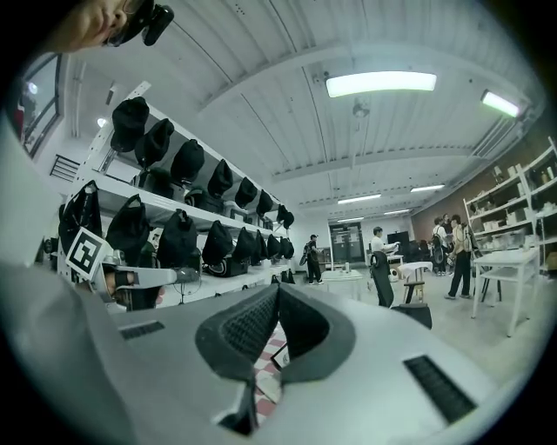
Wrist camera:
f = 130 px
**what's the real distance the point at (379, 297) to the point at (385, 231)
(A) 8 ft (B) 14 ft (C) 3 ft (D) 5 ft**
(B)

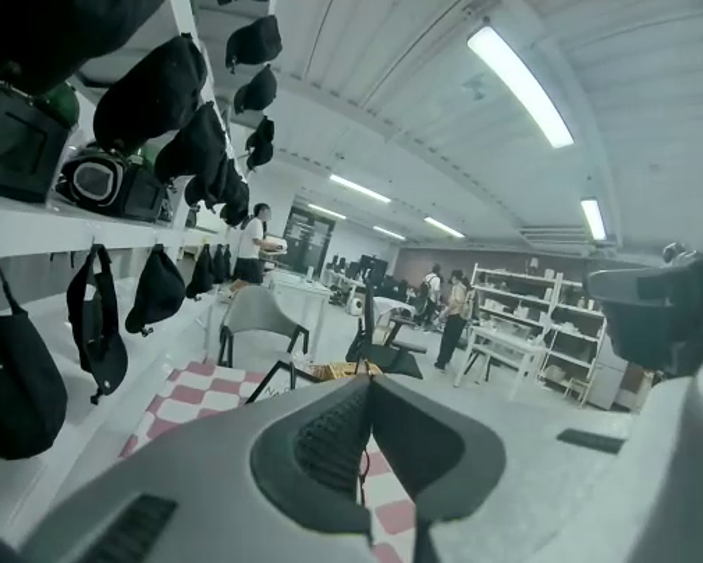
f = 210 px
**what's the real distance the point at (202, 371) to the point at (549, 184)
(A) 12 ft (B) 17 ft (C) 9 ft**
(A)

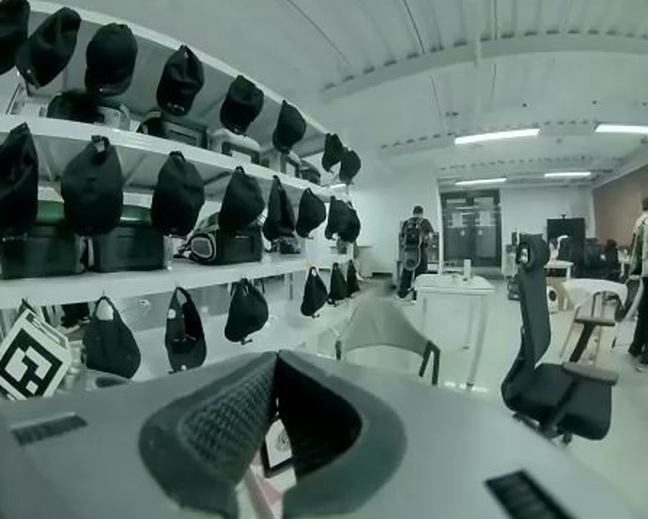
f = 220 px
**what's the real distance the point at (215, 164) to the point at (73, 276)
(A) 2 ft (B) 4 ft (C) 9 ft**
(A)

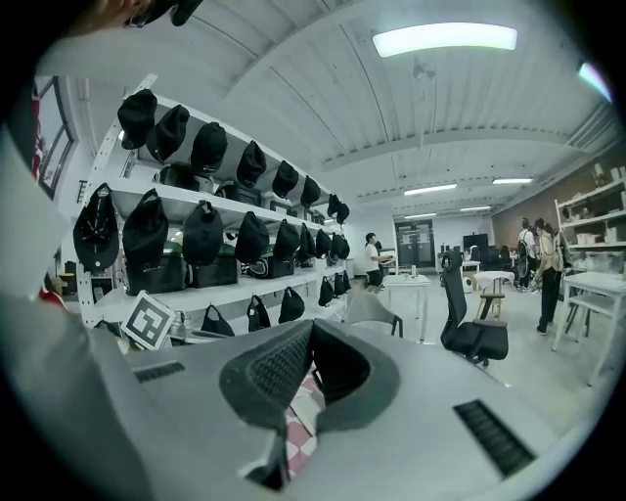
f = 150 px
**what's the real distance the point at (379, 340) to the point at (412, 226)
(A) 16 ft (B) 4 ft (C) 6 ft (D) 10 ft**
(A)

